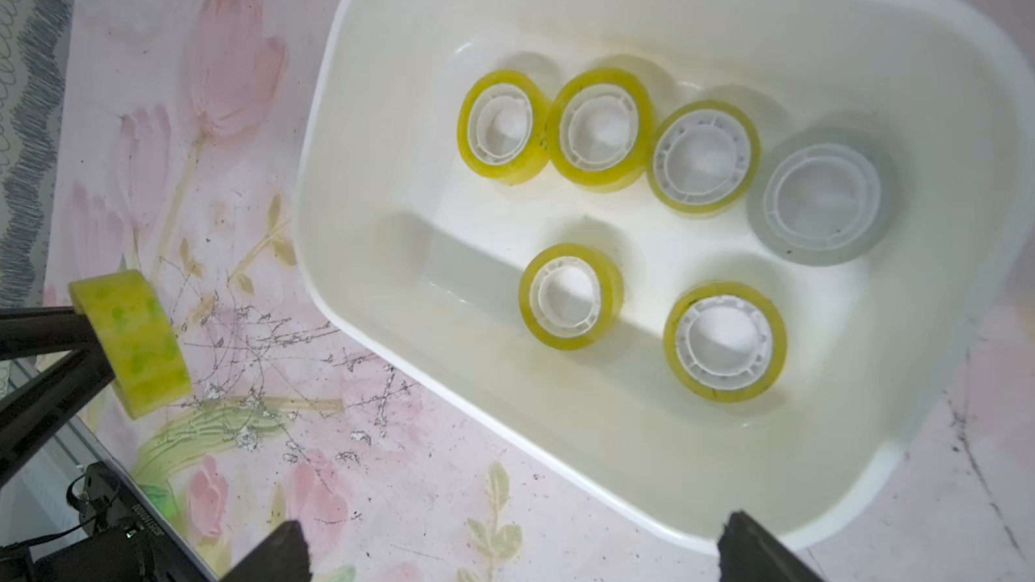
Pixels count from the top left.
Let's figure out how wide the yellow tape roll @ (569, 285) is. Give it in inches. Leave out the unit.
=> 1.9
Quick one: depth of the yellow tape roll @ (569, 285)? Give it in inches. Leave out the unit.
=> 8.7
